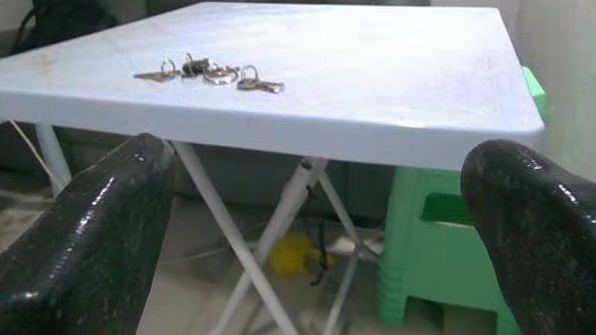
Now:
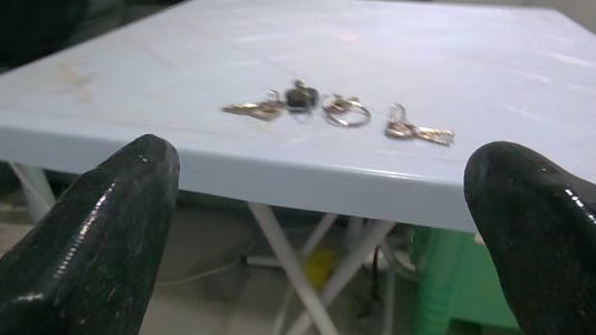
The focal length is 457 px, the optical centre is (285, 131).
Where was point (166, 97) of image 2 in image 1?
[100, 70]
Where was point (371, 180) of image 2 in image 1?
[209, 115]
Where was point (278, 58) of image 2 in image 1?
[208, 46]
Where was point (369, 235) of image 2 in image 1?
[292, 197]
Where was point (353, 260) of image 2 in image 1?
[281, 221]
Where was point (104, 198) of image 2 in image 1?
on the gripper
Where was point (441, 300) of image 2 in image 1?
[395, 278]
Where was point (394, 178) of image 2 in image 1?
[223, 112]
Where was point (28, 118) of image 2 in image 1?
out of view
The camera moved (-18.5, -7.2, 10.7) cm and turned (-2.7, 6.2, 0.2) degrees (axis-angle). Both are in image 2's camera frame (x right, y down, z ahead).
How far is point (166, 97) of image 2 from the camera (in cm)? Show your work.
Match in image 1: (100, 70)
Lens distortion: small
Without the rotation = (100, 70) rotated by (2.7, -6.2, -0.2) degrees = (38, 45)
Disparity in x = 38 - 166 = -128 px
Pixels from centre = 38 - 285 = -247 px
Depth = (focal length * move right - pixels from centre * move ahead) / disparity = (457 * (-18.5) - (-247) * 10.7) / (-128) = (-8454.5 - (-2642.9)) / (-128) = -5811.6 / (-128) = 45.4 cm
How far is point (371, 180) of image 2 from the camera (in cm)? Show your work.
Match in image 1: (209, 115)
Lens distortion: small
Without the rotation = (209, 115) rotated by (2.7, -6.2, -0.2) degrees = (157, 93)
Disparity in x = 157 - 371 = -214 px
Pixels from centre = 157 - 285 = -128 px
Depth = (focal length * move right - pixels from centre * move ahead) / disparity = (457 * (-18.5) - (-128) * 10.7) / (-214) = (-8454.5 - (-1369.6)) / (-214) = -7084.9 / (-214) = 33.1 cm
